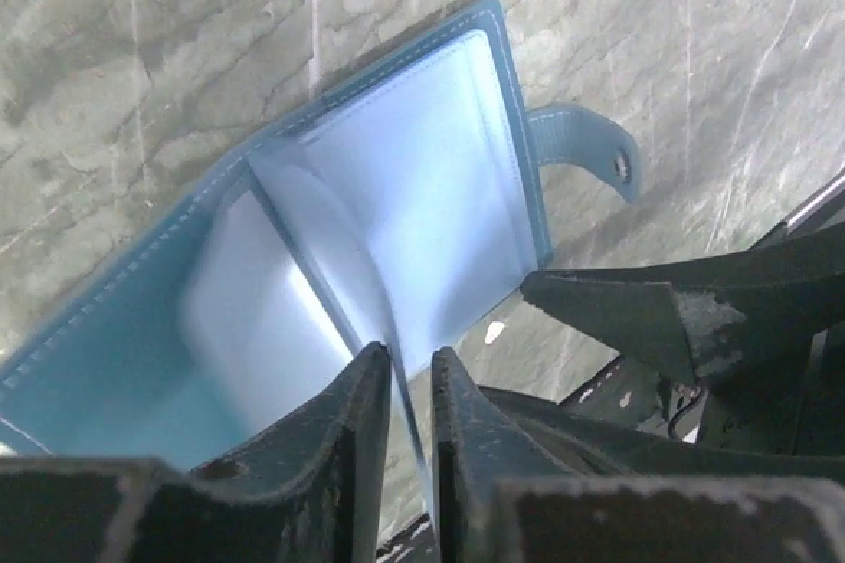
How far does the hand have to reach forward to get level with the card holder at (215, 327), in cm? -> The card holder at (215, 327): 1.2 centimeters.
Which way, and how far, should the hand shift sideways to be centered on the card holder at (215, 327), in cm? -> Just about 5.2 centimeters left.
